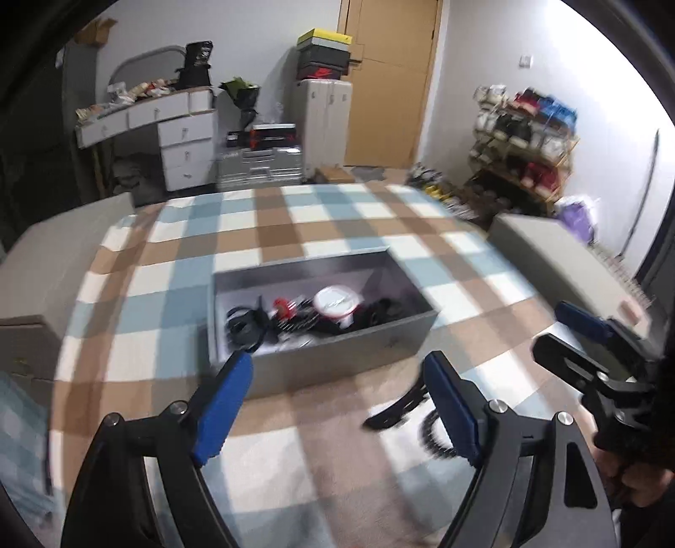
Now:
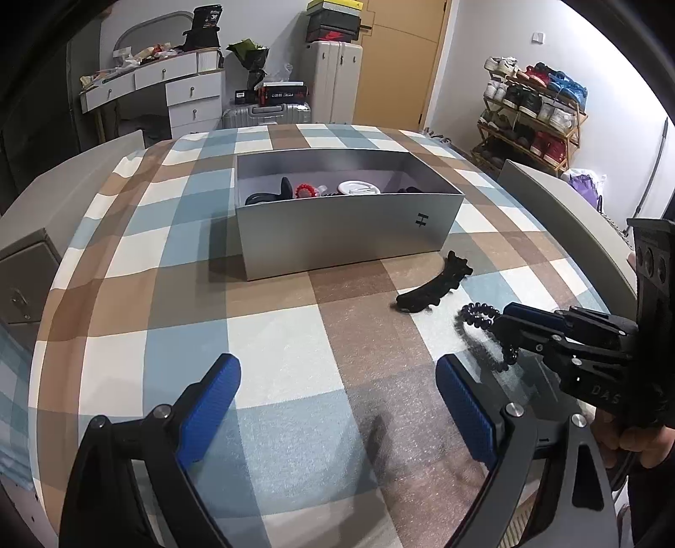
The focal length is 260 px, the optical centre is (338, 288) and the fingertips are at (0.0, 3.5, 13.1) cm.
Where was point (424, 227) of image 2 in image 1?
[396, 346]
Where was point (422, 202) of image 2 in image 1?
[393, 331]
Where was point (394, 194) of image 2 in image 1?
[364, 332]
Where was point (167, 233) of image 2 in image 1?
[156, 338]
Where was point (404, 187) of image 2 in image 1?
[382, 292]
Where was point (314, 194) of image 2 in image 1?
[291, 310]
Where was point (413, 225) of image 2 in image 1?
[385, 348]
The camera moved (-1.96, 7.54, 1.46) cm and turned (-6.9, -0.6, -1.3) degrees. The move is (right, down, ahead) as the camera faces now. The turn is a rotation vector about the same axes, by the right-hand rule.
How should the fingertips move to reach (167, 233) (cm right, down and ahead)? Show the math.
In image 1: (156, 338)
Lens distortion: too large to triangulate
Depth ≈ 21.2 cm
Right of the camera ≈ -16.8 cm
Down from the camera ≈ -5.4 cm
From the fingertips = (right, down, depth) - fingertips = (-16.8, -5.4, 21.2) - (0.0, 3.5, 13.1) = (-16.8, -8.9, 8.1) cm
Is that point where the fingertips would close? no
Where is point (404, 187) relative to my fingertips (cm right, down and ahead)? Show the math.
In image 1: (382, 292)
Lens distortion: too large to triangulate
Depth ≈ 26.9 cm
Right of the camera ≈ 7.4 cm
Down from the camera ≈ -11.3 cm
From the fingertips = (right, down, depth) - fingertips = (7.4, -11.3, 26.9) - (0.0, 3.5, 13.1) = (7.4, -14.8, 13.8) cm
Is that point where the fingertips would close? no
